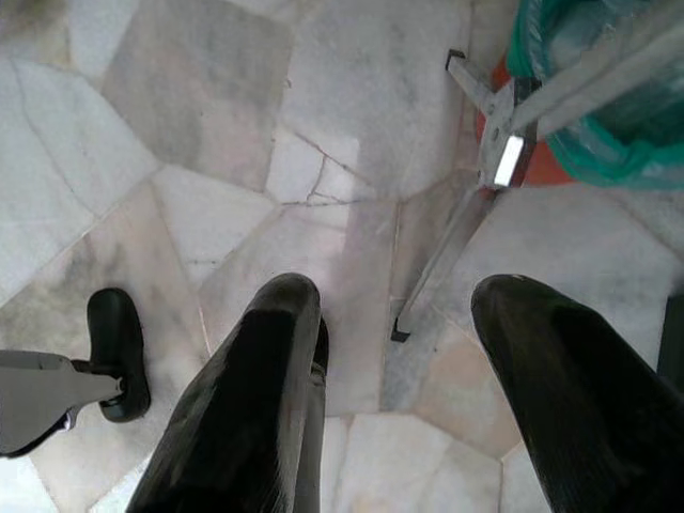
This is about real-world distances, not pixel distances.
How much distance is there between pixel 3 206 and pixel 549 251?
2.698 ft

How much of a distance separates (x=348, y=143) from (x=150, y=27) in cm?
34.3

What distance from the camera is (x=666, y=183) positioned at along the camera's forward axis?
0.370 m

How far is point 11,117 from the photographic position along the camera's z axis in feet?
2.123

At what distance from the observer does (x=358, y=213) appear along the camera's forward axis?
2.108 feet

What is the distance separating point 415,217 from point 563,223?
0.223 meters

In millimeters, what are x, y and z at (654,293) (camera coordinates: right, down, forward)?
(470, 62, 650)

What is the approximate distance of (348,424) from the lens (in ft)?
2.115

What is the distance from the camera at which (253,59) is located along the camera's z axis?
639 millimetres

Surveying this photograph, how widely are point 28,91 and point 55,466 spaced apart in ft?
1.853

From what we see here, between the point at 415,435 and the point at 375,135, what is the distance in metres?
0.451

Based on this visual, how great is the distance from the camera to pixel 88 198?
64.7 centimetres

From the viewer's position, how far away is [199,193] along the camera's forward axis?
0.644 metres

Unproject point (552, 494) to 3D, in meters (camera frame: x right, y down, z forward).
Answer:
(0.034, 0.039, 0.069)

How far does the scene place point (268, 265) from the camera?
2.114 ft

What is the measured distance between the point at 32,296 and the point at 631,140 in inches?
31.31

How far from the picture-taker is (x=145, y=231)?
646 millimetres

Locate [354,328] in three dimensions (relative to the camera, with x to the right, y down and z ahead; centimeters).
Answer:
(1.7, 11.4, 64.3)
